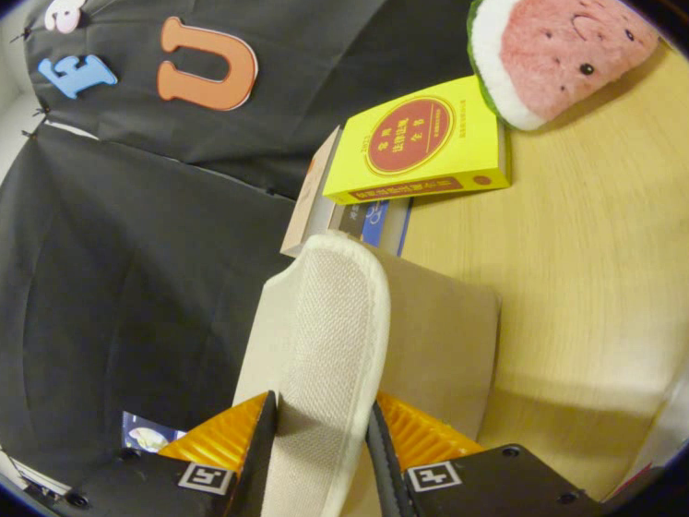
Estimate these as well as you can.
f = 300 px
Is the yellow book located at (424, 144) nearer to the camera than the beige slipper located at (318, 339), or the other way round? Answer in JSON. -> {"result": "beige slipper"}
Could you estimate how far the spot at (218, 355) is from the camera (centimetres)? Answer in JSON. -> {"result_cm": 88}
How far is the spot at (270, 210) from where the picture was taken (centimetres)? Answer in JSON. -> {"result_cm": 96}
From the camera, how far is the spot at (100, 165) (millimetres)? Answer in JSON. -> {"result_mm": 760}
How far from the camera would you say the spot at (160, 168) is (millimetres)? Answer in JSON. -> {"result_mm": 836}
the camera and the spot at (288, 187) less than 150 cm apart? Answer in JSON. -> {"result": true}
